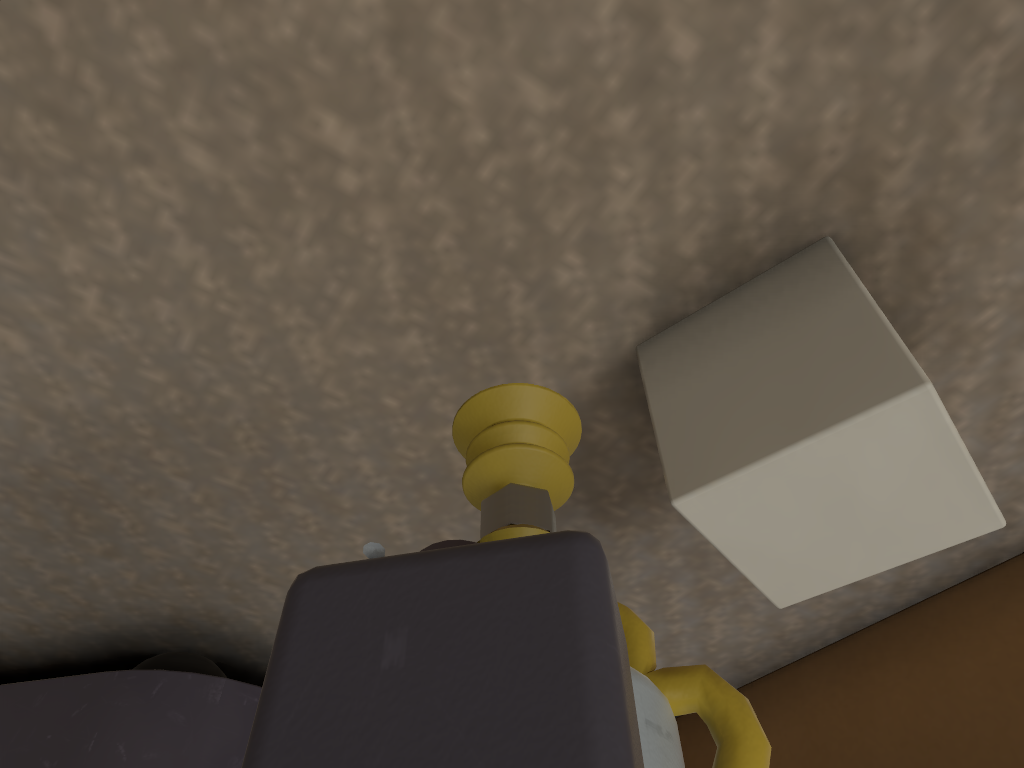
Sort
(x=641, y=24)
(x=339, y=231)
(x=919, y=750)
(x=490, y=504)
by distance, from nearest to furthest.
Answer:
(x=490, y=504) < (x=641, y=24) < (x=339, y=231) < (x=919, y=750)

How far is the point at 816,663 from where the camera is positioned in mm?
490

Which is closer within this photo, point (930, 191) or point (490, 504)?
point (490, 504)

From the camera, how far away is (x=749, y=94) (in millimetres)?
240

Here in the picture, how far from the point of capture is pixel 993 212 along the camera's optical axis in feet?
0.889

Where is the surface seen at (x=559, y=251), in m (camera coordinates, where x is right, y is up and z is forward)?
(0.019, 0.053, 0.280)

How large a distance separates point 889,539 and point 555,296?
0.518ft

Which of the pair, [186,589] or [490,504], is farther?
[186,589]

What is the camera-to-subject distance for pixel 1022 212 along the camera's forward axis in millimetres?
271

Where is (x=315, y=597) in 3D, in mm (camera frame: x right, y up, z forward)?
(-19, -20, 66)

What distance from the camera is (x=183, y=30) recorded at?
22.5cm

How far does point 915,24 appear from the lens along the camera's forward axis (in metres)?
0.226

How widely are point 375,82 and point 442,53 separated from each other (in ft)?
0.082

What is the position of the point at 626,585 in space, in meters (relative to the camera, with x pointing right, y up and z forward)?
(0.072, -0.126, 0.439)

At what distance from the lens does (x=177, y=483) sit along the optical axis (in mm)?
371

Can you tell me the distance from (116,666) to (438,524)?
0.290 m

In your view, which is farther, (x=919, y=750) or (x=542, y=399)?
(x=919, y=750)

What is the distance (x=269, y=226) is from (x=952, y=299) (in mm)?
283

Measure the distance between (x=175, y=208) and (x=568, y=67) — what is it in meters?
0.155

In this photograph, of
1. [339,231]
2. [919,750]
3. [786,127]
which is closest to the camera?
[786,127]

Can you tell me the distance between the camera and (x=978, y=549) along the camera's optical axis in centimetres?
41.7

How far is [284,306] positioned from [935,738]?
434mm

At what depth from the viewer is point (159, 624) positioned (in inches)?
18.28
